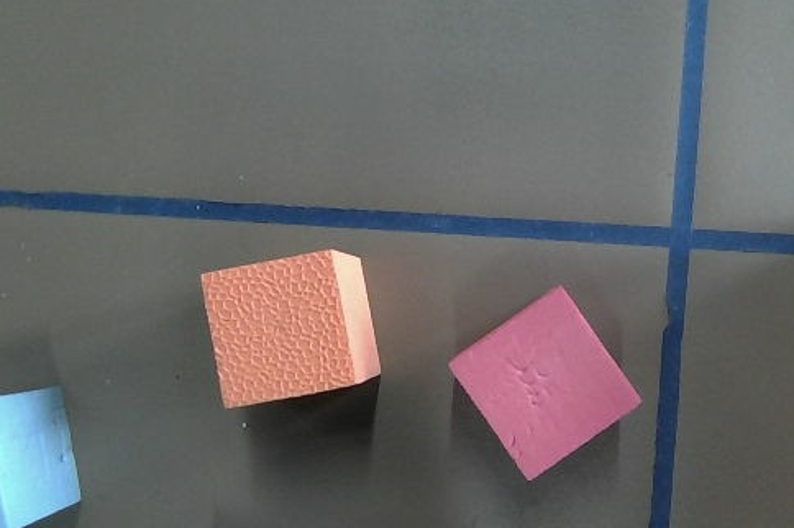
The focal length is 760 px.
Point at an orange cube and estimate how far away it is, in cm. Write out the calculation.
Location: (289, 318)
Edge pixels: (278, 259), (303, 394)
Size in pixels = √((303 − 278)² + (394 − 259)²) = 137 px
Actual size ≈ 6.0 cm
Depth = focal length × actual size / size in pixels = 760 × 6.0 / 137 = 33.3 cm
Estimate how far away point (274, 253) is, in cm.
38.9
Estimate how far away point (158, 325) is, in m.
0.393
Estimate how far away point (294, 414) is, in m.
0.390
